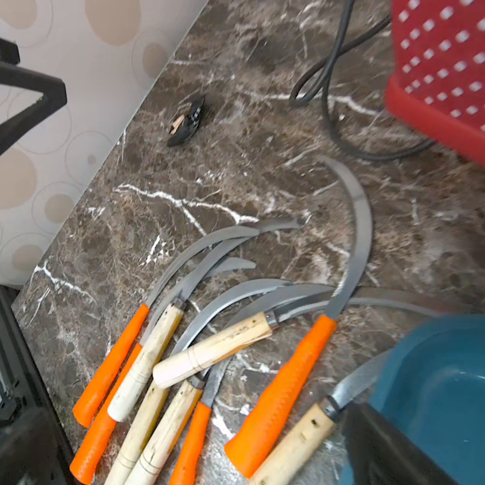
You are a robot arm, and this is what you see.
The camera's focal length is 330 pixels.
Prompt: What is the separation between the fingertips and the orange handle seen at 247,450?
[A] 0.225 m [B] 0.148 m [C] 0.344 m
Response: A

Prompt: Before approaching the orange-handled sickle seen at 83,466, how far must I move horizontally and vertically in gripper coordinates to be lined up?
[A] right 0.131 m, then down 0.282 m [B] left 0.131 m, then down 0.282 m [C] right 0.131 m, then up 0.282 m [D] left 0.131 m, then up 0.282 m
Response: B

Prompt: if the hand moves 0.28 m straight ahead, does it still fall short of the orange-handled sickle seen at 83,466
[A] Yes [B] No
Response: B

